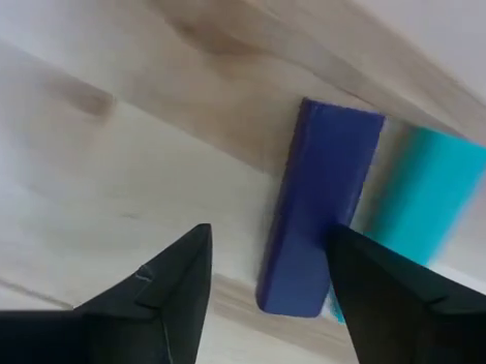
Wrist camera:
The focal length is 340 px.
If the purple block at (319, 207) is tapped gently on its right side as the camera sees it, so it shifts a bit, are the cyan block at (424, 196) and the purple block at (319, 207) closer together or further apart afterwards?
further apart
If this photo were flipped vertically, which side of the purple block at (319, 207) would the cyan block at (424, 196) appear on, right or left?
right
